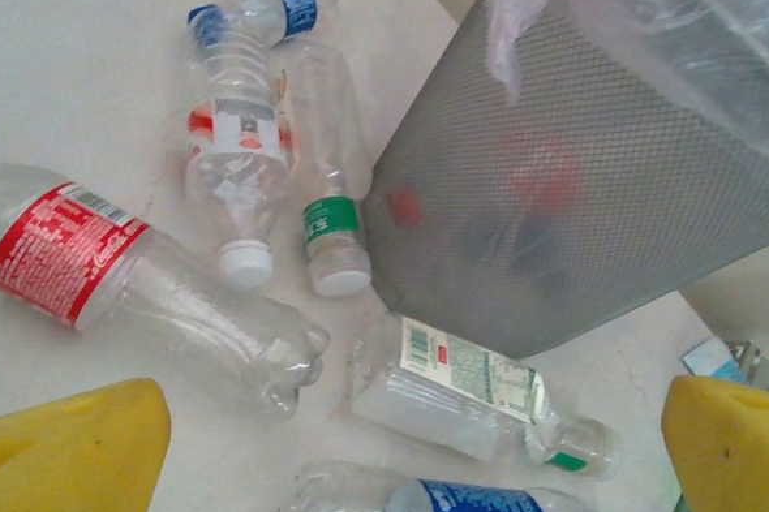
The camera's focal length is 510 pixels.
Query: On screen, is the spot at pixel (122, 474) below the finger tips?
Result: yes
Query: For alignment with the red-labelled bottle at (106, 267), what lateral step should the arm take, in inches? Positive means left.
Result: 5.7
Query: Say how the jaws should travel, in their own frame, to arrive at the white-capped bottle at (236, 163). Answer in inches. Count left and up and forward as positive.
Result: [4.3, -1.4, 9.0]
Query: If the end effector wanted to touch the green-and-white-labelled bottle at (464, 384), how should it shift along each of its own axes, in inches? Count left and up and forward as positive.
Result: [-1.3, -6.0, 6.4]
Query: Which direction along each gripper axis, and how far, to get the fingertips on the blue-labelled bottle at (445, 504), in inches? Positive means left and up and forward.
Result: [-0.7, -6.8, 4.0]
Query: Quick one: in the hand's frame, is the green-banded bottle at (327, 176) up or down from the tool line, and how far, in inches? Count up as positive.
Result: -2.4
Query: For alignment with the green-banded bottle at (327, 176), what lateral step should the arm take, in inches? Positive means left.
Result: 2.3
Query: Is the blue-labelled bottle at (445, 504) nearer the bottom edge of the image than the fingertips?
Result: yes
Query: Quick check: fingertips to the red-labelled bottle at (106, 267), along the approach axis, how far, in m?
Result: 0.137
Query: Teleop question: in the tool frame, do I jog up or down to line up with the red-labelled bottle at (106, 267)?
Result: down
